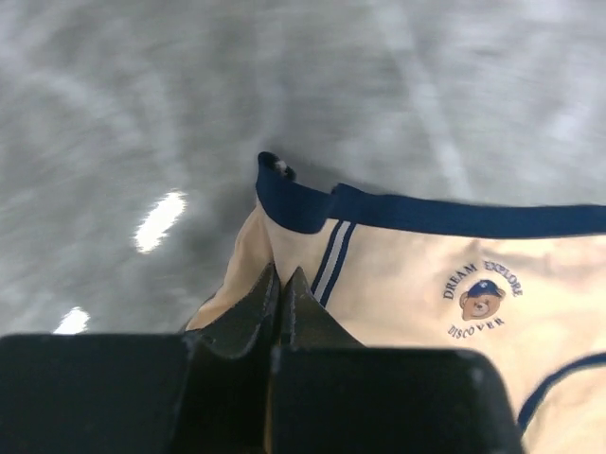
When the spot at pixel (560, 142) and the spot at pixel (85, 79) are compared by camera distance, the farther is the spot at pixel (560, 142).
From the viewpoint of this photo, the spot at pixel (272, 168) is fifteen centimetres away.
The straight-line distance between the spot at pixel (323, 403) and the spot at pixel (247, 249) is twelve centimetres.
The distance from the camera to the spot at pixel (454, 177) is sixteen centimetres.
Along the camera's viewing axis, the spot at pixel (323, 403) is three centimetres out.
